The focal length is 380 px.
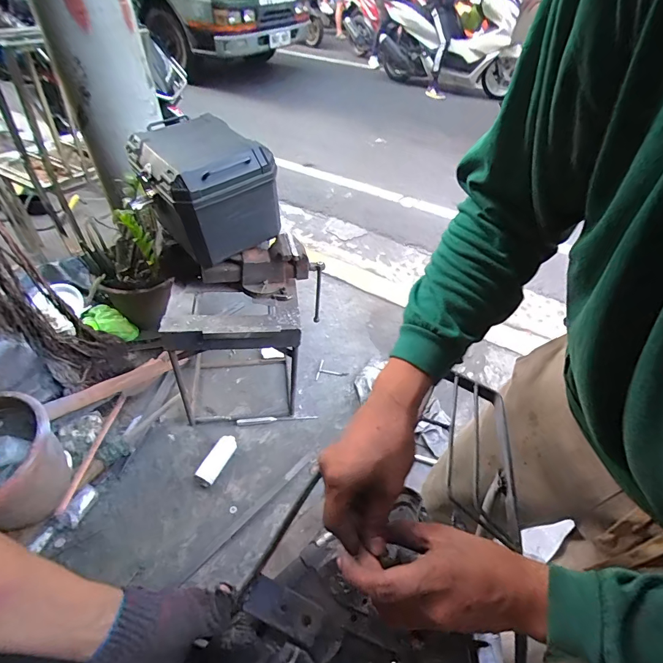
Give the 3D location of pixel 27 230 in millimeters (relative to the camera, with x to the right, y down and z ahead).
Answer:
(-1671, -554, 2090)

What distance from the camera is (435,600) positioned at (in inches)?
11.15

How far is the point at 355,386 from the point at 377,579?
4.263 feet

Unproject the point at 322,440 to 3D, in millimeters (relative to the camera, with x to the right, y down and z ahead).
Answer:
(-32, 391, 1361)

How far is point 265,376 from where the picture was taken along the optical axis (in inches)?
62.48

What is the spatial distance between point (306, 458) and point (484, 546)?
103.7 centimetres

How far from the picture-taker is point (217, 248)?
1.092 metres

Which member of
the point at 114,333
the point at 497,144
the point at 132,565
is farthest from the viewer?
the point at 114,333

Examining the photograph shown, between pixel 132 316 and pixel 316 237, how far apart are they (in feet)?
4.220

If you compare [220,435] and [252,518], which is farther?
[220,435]

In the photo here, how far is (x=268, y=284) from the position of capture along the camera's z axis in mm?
1219

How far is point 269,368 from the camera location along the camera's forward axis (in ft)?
5.297

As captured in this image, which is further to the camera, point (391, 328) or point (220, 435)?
point (391, 328)

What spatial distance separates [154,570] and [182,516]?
15.4 cm

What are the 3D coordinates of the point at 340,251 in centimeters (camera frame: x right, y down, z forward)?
(5.6, -50.5, 240.3)

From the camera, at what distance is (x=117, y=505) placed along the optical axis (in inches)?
46.46

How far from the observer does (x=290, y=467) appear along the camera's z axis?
52.20 inches

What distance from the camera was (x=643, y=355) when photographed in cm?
25.1

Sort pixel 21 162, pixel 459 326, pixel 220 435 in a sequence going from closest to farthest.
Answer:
1. pixel 459 326
2. pixel 220 435
3. pixel 21 162

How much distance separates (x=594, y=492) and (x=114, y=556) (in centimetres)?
122.1

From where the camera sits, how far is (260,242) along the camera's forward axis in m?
1.200

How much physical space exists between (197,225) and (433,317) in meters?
0.818

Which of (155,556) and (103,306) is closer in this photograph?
(155,556)
